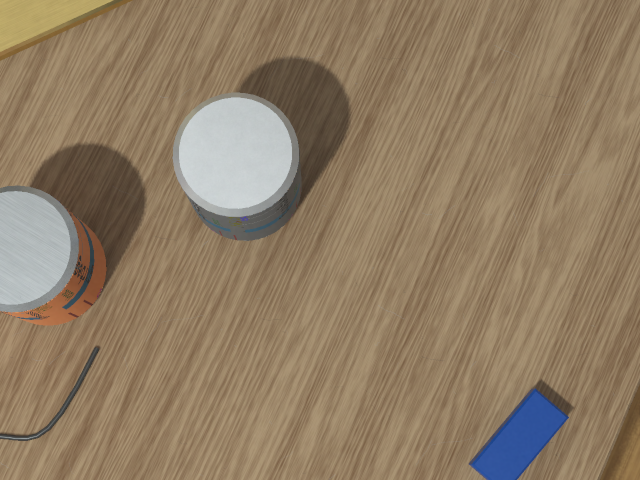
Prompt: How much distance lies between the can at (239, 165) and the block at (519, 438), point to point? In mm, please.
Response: It's about 251 mm.

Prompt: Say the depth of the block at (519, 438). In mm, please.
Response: 847 mm, roughly.

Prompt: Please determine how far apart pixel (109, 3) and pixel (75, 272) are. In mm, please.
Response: They're about 211 mm apart.

